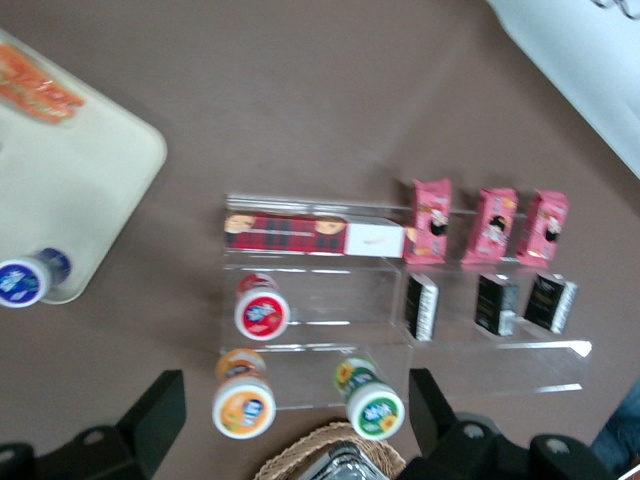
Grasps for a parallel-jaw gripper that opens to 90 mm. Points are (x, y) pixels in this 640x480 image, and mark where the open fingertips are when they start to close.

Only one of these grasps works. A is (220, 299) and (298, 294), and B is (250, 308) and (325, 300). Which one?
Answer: A

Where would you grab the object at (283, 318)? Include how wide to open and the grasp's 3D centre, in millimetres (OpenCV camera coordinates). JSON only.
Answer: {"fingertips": [[225, 310], [293, 303]], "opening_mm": 76, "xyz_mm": [-72, 74, 434]}

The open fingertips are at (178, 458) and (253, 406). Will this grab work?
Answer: No

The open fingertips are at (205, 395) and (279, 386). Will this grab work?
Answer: Yes

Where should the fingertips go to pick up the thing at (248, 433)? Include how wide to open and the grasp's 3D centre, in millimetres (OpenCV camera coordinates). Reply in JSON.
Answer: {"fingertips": [[202, 400], [281, 387]], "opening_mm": 77, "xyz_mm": [-80, 152, 380]}

